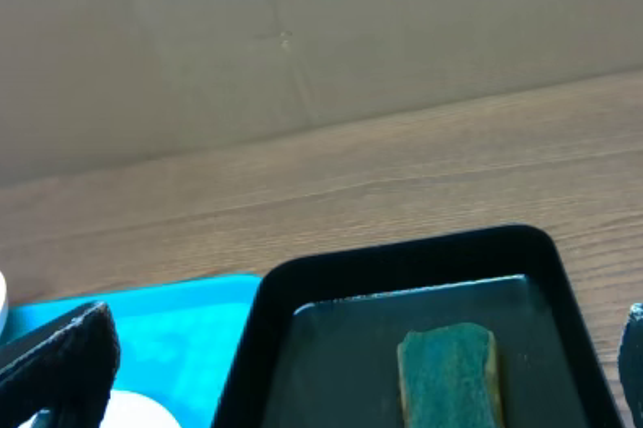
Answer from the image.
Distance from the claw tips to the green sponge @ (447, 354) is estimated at 20.5 centimetres.
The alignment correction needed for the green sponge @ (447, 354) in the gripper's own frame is 4.3 centimetres right and 14.8 centimetres down.
